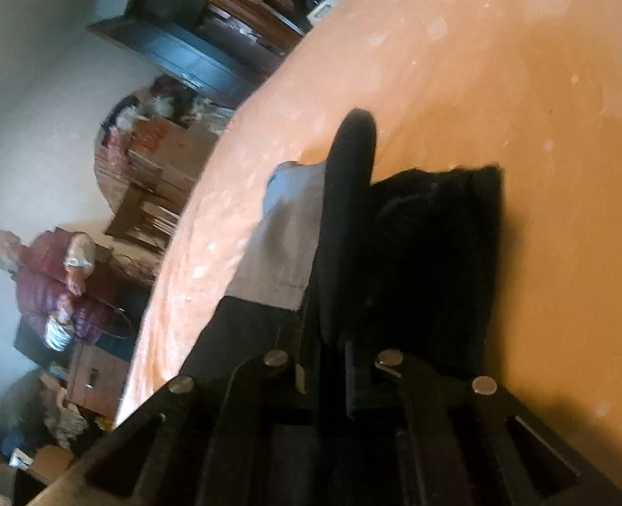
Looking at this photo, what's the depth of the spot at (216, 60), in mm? Approximately 2173 mm.
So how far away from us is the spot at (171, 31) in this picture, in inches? Approximately 78.3 in.
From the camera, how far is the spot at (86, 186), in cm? Approximately 162.6 cm.
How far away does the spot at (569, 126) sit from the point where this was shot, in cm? Approximately 9.0 cm.
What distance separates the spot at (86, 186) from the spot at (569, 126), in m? Approximately 2.298 m.
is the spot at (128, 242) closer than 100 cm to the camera No.
